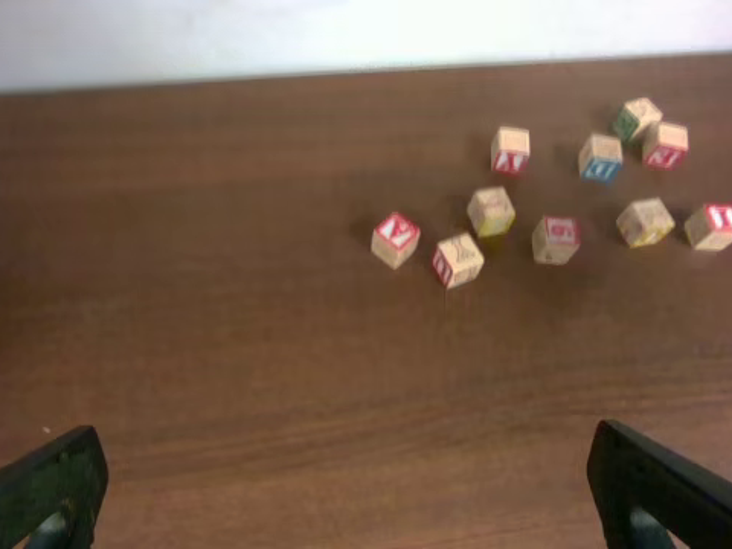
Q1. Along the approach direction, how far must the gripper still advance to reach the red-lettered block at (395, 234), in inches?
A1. Roughly 12.9 inches ahead of the tips.

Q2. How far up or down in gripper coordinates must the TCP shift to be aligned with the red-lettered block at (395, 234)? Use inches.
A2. Move the gripper 3.3 inches down.

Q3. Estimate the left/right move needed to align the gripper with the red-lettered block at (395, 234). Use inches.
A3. 1.5 inches right or so.

